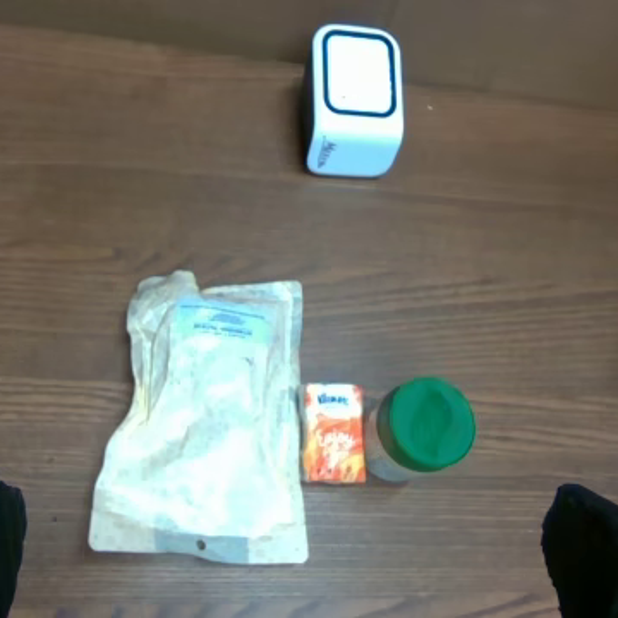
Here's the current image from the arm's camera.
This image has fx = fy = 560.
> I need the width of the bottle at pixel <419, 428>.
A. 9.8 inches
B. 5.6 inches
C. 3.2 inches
C
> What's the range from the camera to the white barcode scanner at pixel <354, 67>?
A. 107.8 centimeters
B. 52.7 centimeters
B
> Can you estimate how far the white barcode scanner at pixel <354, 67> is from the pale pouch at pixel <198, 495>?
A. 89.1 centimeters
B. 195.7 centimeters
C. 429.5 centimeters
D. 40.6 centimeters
D
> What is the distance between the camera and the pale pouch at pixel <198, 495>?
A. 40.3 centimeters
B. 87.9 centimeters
A
